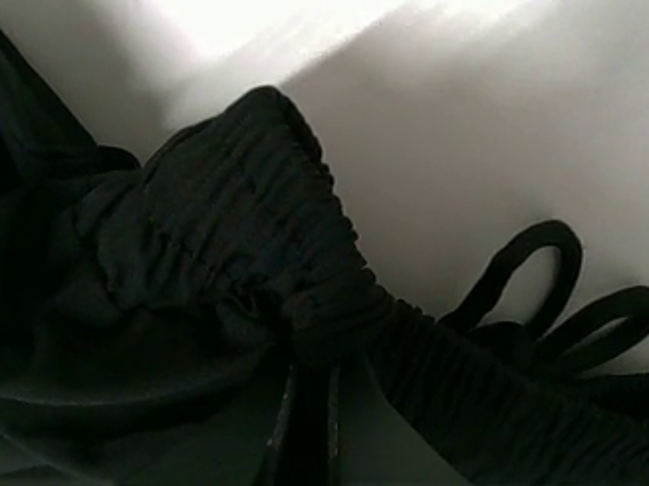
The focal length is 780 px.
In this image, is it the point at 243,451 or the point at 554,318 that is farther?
the point at 554,318

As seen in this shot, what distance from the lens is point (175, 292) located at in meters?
0.142

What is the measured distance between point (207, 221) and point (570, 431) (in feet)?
0.284

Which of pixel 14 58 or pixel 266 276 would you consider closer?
pixel 266 276

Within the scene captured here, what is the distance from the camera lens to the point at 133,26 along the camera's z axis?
0.525 feet

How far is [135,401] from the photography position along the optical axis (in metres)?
0.143

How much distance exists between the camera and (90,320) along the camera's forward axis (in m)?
0.149

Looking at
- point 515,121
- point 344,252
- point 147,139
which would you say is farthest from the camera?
point 147,139

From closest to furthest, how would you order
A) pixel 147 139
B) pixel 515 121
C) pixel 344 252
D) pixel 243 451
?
pixel 243 451 < pixel 344 252 < pixel 515 121 < pixel 147 139

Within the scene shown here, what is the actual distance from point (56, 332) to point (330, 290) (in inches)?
2.17

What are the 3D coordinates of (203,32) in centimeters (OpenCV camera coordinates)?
(-2.4, -4.2, 15.7)

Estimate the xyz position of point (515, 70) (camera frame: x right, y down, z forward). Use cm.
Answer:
(3.7, -3.3, 14.9)

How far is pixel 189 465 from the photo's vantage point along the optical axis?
84 millimetres

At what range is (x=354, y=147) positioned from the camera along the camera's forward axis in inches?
6.54

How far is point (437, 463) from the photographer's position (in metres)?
0.085

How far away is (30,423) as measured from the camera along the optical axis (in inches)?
5.96

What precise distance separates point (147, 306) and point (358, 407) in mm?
58

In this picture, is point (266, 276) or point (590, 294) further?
point (590, 294)

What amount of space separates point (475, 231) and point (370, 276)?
0.045m

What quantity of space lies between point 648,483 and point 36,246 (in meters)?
0.136

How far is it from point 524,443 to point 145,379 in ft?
0.254

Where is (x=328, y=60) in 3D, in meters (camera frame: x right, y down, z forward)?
(0.001, -0.036, 0.156)

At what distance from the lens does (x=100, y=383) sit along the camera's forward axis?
0.143 meters
